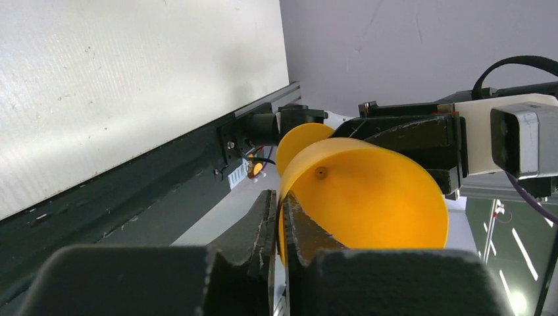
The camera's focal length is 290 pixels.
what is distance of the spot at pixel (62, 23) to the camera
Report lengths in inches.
10.1 in
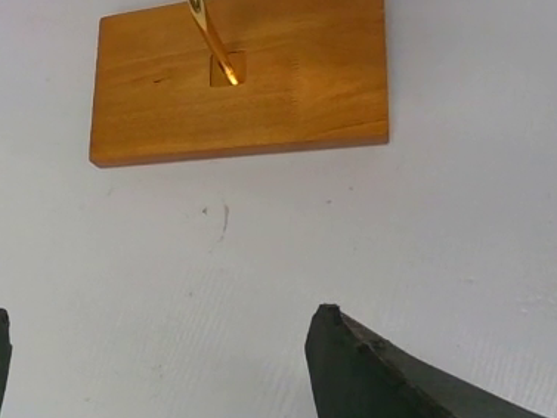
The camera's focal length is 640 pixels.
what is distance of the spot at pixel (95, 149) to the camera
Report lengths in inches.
18.3 in
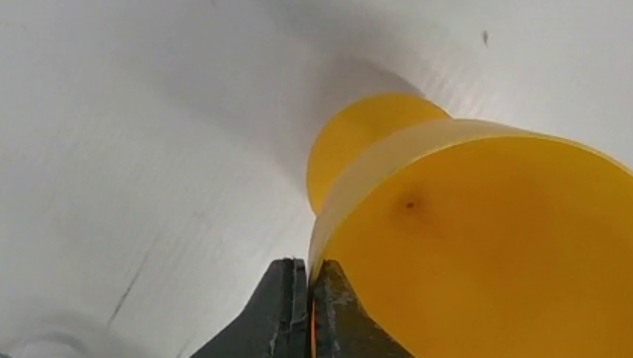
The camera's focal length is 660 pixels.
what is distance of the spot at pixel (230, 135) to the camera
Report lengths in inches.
13.1 in
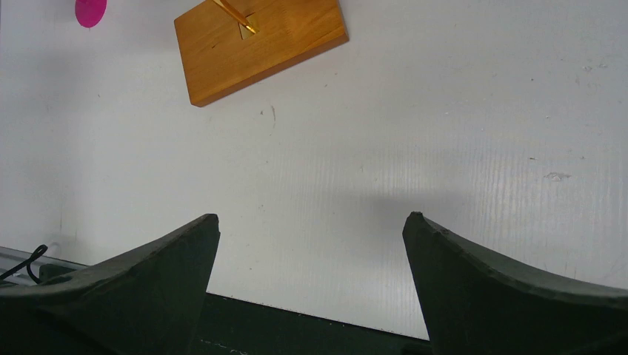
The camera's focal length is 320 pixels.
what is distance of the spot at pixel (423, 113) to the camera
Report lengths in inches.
12.6 in
